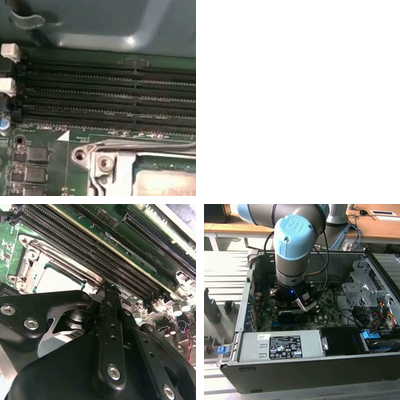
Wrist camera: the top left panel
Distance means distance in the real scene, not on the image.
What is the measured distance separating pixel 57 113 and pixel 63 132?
0.41 inches

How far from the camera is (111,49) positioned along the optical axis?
214 mm

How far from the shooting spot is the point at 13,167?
0.18m

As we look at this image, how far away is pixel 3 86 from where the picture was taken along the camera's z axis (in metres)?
0.18

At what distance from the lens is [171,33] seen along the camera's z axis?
7.78 inches

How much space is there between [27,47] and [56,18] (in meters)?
0.03

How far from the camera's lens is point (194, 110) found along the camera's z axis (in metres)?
0.20

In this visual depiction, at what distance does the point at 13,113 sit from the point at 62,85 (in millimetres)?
33

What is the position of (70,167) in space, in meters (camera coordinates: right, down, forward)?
(-0.014, 0.036, 0.183)

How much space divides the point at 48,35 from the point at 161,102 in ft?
0.24

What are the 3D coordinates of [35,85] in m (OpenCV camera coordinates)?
(-0.034, -0.006, 0.196)

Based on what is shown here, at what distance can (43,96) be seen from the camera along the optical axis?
19.4 centimetres

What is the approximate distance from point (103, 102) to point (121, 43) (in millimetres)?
38

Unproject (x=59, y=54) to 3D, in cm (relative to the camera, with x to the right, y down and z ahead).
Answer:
(-2.2, -2.4, 20.8)

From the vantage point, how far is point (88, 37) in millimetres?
209

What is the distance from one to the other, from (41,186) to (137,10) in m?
0.10

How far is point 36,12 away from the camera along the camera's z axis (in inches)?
7.45

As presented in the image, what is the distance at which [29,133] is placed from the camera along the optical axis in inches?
7.39
